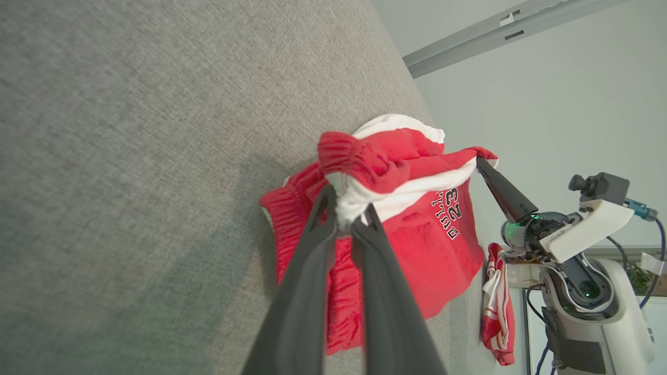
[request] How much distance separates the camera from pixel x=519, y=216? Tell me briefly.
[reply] 256 millimetres from the camera.
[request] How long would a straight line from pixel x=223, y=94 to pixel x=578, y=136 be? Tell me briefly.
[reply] Approximately 886 millimetres.
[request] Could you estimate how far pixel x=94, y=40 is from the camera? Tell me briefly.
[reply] 85 millimetres, roughly.
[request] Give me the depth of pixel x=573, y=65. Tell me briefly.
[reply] About 527 millimetres.
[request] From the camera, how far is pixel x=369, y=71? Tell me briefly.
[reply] About 229 millimetres.
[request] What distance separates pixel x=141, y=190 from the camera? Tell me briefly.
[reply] The camera is 92 millimetres from pixel x=141, y=190.
